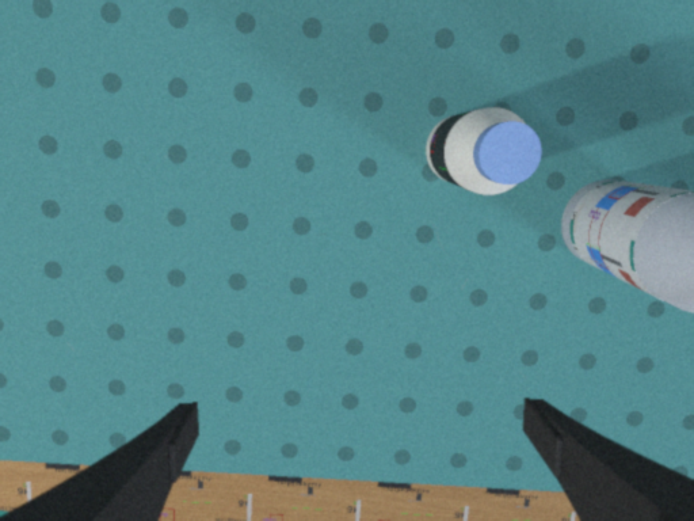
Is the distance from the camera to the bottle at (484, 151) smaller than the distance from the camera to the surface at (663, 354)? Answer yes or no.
Yes.
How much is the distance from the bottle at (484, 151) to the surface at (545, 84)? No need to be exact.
141 mm.
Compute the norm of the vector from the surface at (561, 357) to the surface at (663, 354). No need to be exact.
76 mm.
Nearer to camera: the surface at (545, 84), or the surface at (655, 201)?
The surface at (655, 201).
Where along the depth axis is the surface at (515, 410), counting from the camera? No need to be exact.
425 mm.
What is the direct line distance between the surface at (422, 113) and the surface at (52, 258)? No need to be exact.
278 mm.
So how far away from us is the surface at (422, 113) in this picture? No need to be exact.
378 mm.
